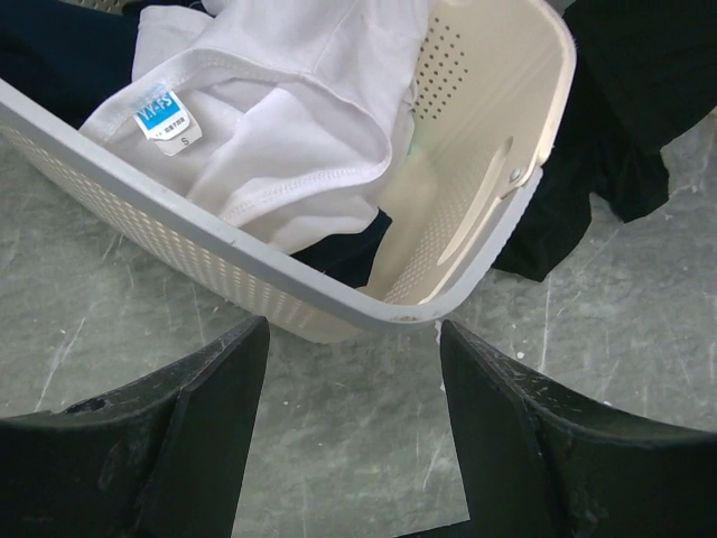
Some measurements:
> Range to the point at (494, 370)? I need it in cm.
10.0 cm.
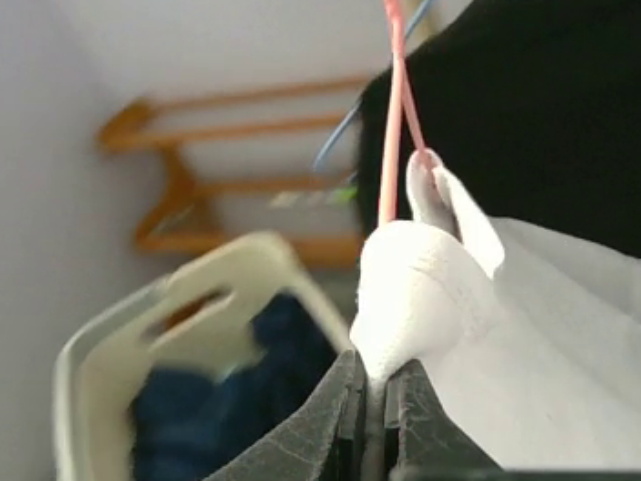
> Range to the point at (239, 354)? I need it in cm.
87.8 cm.
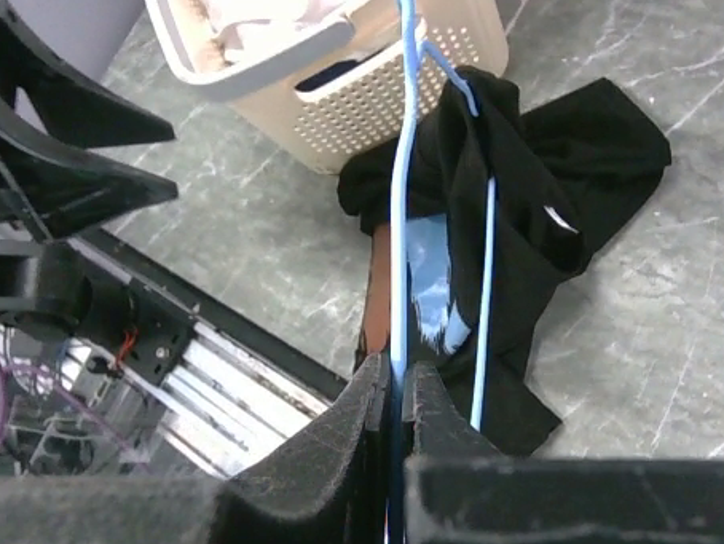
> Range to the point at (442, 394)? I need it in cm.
11.4 cm.
